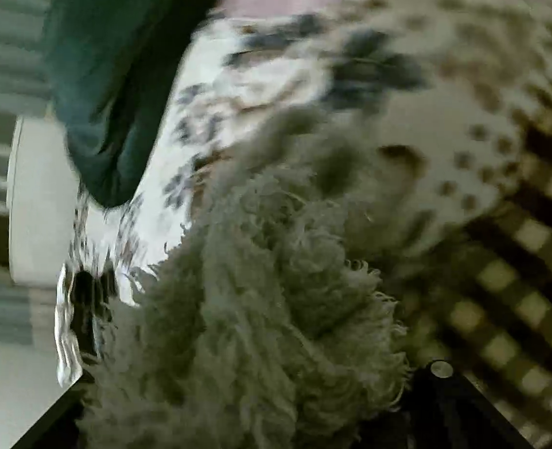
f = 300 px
(1) depth of the spot at (412, 325)
[millimetres] Just the number.
Solution: 185
(2) Please compare the spot at (228, 63) and the spot at (434, 25) and say which is nearer to the camera.
Solution: spot at (434, 25)
(3) Based on this photo, what's the distance between the spot at (153, 240) and the spot at (434, 25), in millimetres? Just the number.
Solution: 564
(4) Find out if the spot at (56, 148) is farther than 900 mm from the camera
(yes/no)
Solution: yes
(5) From the camera, how far is the spot at (484, 91), in millimetres? Just the number.
Solution: 157
